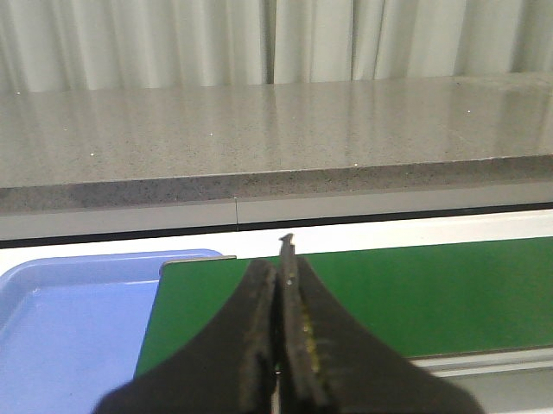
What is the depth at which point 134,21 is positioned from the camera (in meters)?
1.031

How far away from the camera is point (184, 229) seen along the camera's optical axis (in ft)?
2.062

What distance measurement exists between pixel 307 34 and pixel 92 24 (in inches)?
20.75

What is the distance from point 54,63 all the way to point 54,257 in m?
0.749

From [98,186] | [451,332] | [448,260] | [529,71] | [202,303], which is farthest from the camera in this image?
[529,71]

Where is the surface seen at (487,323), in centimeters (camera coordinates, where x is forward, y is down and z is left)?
(35.3, 11.2, -17.4)

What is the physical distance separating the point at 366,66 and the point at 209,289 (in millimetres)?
900

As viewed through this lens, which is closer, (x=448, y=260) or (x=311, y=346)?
(x=311, y=346)

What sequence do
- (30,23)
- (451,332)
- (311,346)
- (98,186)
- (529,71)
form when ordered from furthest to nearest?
1. (529,71)
2. (30,23)
3. (98,186)
4. (451,332)
5. (311,346)

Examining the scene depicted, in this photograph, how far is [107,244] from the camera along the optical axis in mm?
606

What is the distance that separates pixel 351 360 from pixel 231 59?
1112 mm

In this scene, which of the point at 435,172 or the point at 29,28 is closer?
the point at 435,172

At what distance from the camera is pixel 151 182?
585 millimetres

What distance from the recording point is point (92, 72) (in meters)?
1.076

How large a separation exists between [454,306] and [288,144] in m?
0.389

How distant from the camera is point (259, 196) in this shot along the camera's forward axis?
2.002 ft

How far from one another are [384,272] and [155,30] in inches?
34.63

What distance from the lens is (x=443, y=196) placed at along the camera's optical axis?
636 mm

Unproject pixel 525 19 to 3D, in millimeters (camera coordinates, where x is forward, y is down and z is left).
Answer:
(1130, -447, -658)

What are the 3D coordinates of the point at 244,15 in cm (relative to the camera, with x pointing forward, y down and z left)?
(105.3, -42.6, 8.2)

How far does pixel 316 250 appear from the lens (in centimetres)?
57.8

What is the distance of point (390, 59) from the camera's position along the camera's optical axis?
45.14 inches

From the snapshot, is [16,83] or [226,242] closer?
[226,242]
